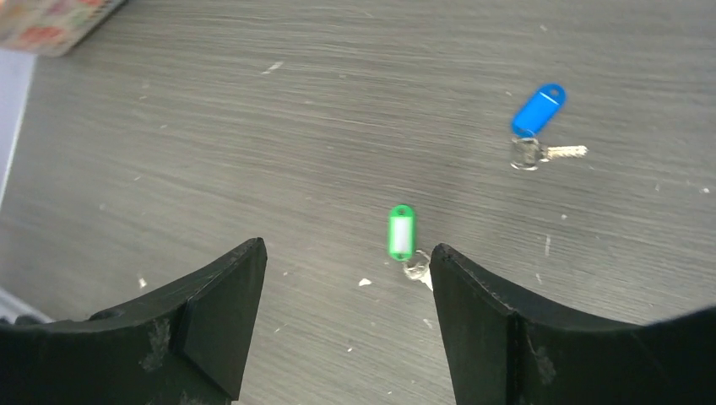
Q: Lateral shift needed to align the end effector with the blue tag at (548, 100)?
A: Probably 15.5 centimeters to the right.
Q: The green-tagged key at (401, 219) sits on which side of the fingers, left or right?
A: Should be right.
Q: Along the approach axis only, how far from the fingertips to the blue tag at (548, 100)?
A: 16.2 centimeters more.
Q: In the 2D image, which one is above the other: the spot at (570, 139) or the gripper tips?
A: In the 2D image, the spot at (570, 139) is above the gripper tips.
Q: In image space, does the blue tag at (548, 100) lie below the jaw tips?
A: No.
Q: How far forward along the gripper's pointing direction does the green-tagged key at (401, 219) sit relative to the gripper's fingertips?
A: Around 11.4 centimeters to go.
